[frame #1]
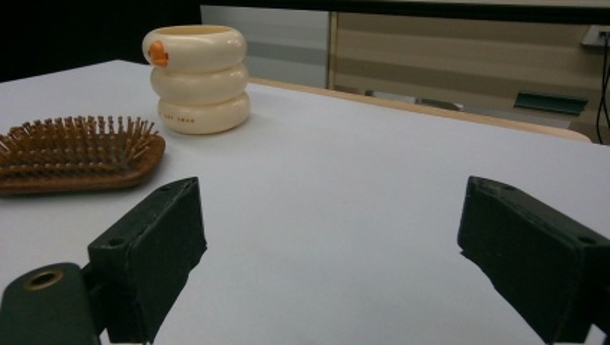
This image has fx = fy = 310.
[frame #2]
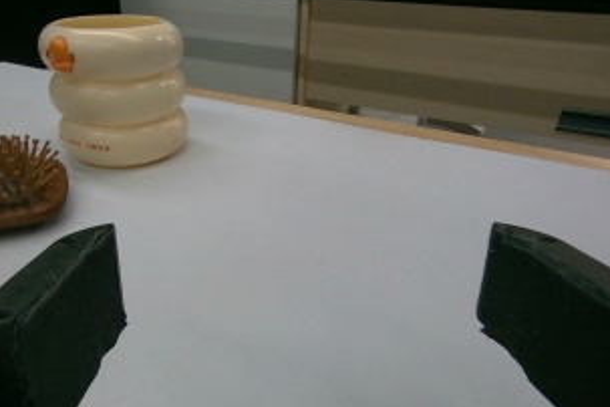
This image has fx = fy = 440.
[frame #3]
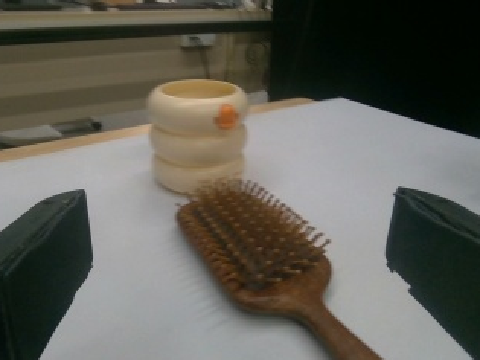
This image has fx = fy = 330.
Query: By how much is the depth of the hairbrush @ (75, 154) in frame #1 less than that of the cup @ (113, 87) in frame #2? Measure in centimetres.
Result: 5.4 cm.
